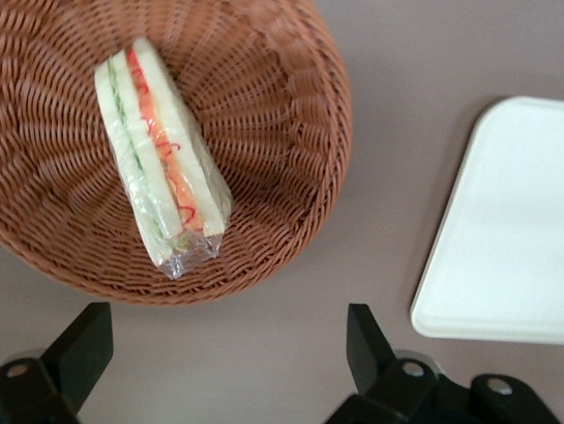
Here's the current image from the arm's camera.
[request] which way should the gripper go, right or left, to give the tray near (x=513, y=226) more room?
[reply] left
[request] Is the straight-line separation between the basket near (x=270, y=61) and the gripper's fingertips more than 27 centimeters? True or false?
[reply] false
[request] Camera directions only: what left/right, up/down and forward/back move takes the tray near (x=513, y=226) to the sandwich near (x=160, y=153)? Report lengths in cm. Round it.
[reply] left by 31 centimeters, up by 6 centimeters and back by 14 centimeters
